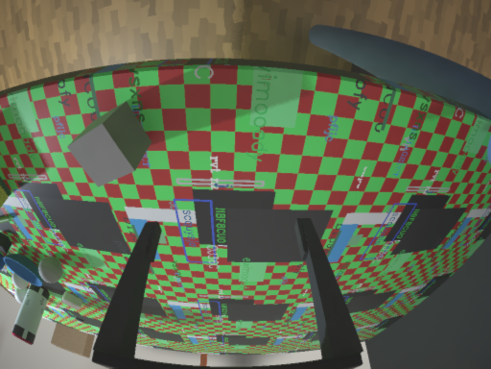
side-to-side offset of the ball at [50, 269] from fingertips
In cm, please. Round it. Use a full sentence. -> Centering the tool tip on the ball at [50, 269] calls for a sideways translation of 26 centimeters to the left.
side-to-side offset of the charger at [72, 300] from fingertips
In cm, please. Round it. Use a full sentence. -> Centering the tool tip on the charger at [72, 300] calls for a sideways translation of 33 centimeters to the left.
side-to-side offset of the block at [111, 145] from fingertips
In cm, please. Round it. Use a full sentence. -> Centering the tool tip on the block at [111, 145] calls for a sideways translation of 7 centimeters to the left.
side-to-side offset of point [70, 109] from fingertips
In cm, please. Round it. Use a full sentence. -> Centering the tool tip on point [70, 109] calls for a sideways translation of 12 centimeters to the left.
